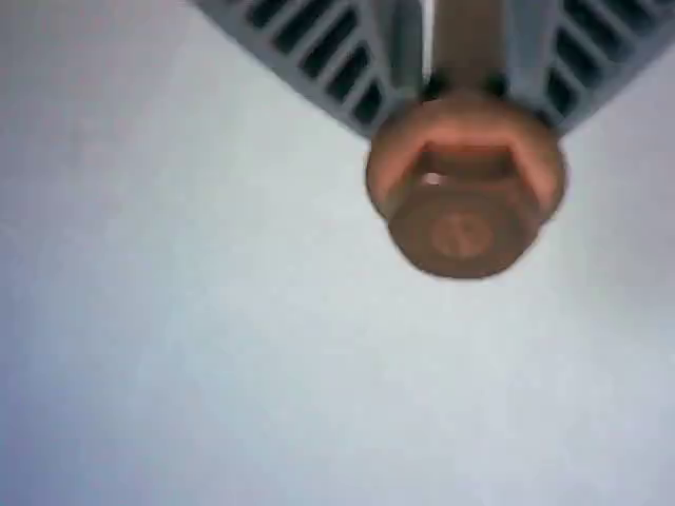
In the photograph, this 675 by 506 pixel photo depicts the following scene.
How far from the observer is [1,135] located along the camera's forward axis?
15.0cm

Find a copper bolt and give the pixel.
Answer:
[462, 199]
